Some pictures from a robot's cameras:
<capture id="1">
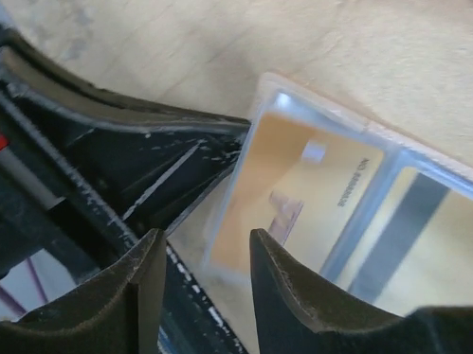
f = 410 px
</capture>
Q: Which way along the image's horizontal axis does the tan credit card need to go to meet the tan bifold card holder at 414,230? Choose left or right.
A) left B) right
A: B)
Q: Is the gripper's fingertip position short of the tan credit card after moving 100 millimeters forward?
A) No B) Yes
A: A)
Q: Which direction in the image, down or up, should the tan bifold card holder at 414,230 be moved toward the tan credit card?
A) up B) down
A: A)
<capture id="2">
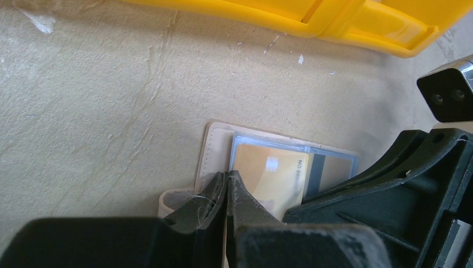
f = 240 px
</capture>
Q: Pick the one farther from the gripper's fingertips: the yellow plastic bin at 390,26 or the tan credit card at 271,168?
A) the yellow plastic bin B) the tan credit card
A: A)
